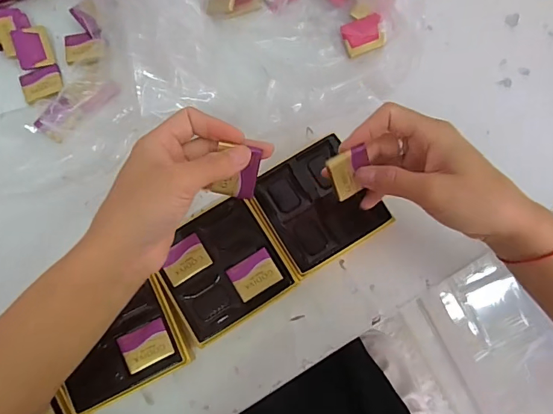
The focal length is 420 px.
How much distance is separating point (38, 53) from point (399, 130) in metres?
0.36

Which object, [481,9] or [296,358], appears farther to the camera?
[481,9]

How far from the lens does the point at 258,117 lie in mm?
409

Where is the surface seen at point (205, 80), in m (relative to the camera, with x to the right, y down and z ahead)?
(-0.064, -0.113, 0.379)

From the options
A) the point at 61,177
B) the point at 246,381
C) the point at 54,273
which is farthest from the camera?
the point at 61,177

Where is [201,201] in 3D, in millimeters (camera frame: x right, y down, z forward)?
(-71, -5, 397)

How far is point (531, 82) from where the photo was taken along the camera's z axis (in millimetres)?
418

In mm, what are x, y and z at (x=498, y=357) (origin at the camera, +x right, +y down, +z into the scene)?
(397, 270, 753)

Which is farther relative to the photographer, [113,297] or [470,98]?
[470,98]

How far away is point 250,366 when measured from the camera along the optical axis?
0.36 meters

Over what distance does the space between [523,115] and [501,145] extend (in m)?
0.04

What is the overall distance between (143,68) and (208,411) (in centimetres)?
29.4

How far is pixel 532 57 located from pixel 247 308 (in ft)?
1.22

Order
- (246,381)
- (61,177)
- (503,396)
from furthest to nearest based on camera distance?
(503,396) > (61,177) > (246,381)

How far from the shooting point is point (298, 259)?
35.3cm

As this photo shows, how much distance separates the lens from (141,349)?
0.34 meters

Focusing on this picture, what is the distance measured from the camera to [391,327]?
79.9 centimetres

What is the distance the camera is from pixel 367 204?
33.1 cm

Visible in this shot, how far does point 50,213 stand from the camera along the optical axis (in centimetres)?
39.7

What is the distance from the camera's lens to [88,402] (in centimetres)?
33.7

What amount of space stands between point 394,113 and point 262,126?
0.15m

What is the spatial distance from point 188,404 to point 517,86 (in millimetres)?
430

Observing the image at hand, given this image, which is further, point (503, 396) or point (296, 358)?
point (503, 396)
